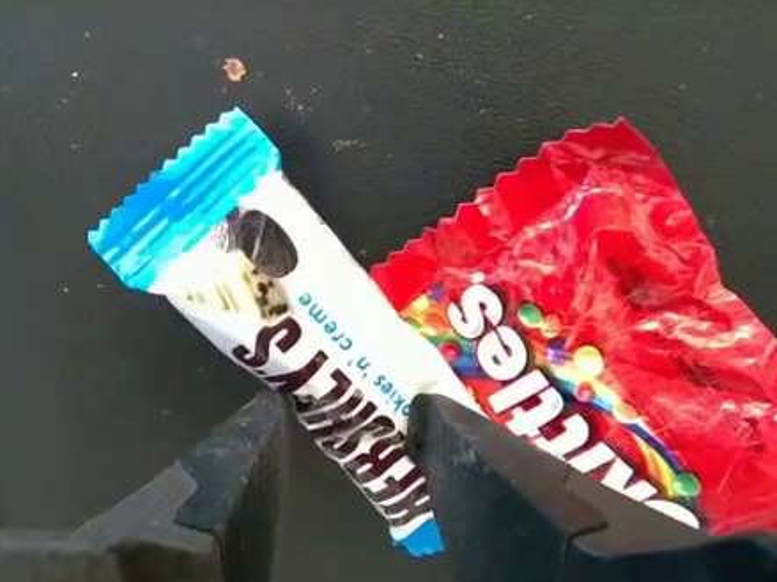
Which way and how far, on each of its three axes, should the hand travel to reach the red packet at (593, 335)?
Relative to the gripper's fingertips, the red packet at (593, 335) is positioned 1.4 in right, 0.9 in up and 0.4 in back.
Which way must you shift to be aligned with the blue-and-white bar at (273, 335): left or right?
In the photo, the blue-and-white bar at (273, 335) is found to the left of the gripper.
